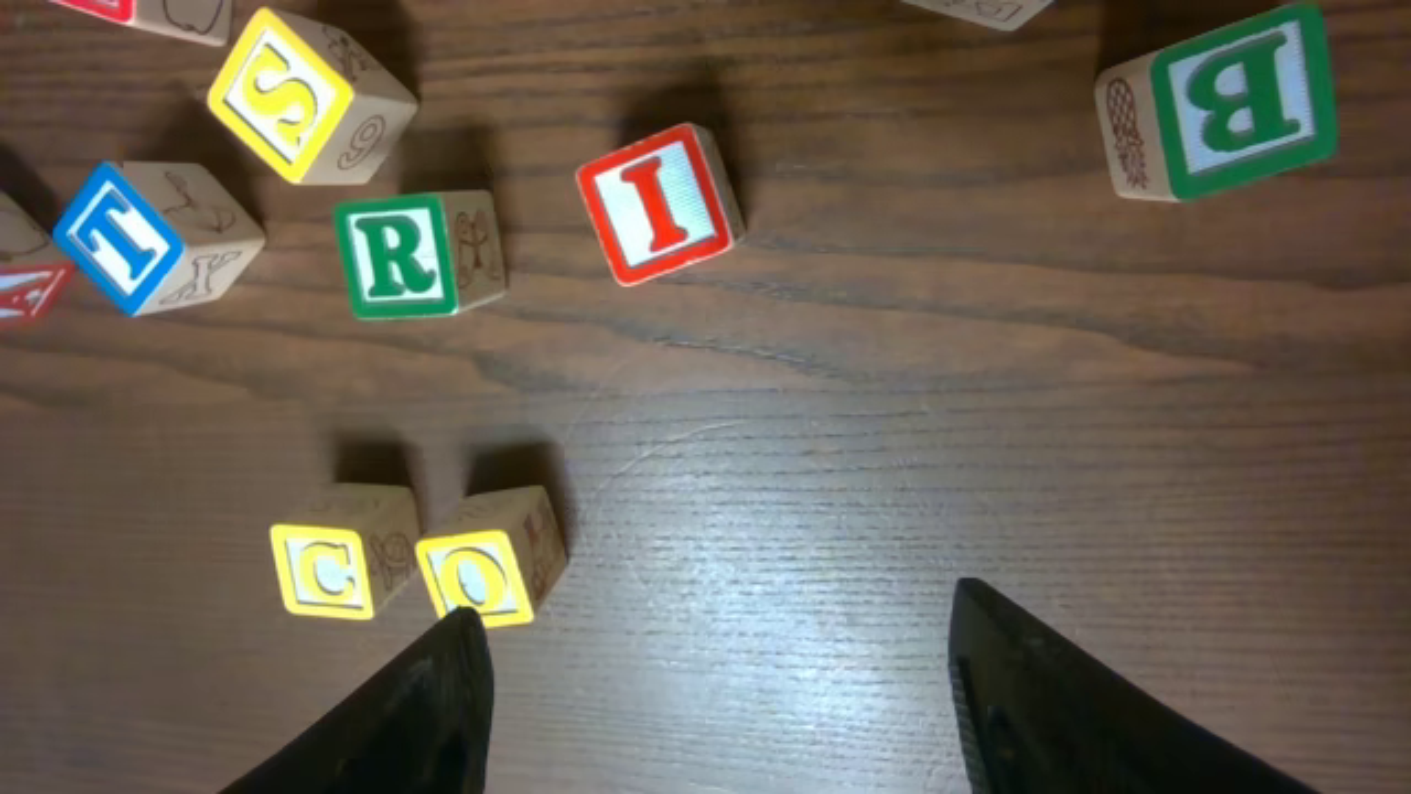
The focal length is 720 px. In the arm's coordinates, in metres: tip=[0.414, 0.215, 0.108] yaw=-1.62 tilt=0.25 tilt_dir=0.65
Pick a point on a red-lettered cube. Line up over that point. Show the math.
Red-lettered cube: pixel (36, 267)
Going straight down, the gripper lands at: (767, 422)
Gap right in the image ~ -0.220 m
Gap up in the image ~ 0.043 m
Image right, in the arm's axes = (cos(yaw), sin(yaw)) = (cos(-1.62), sin(-1.62)) = (-0.049, -0.999)
Image up, in the arm's axes = (-sin(yaw), cos(yaw)) = (0.999, -0.049)
Move = gap right * image right + gap up * image up = -0.220 * (-0.049, -0.999) + 0.043 * (0.999, -0.049) = (0.054, 0.218) m
Target = tip + move = (0.414, 0.215) + (0.054, 0.218) = (0.468, 0.433) m
Distance to move = sqrt(0.054**2 + 0.218**2) = 0.225 m
Lined up before the move (within 0.02 m)? 0.225 >= 0.02, so no
